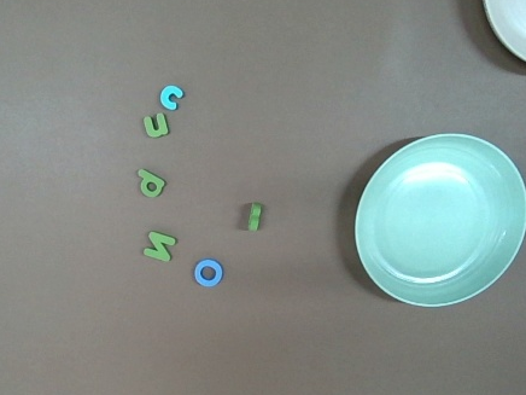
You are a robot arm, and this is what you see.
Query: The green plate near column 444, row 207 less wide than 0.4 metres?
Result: yep
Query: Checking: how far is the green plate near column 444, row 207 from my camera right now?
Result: 54.4 centimetres
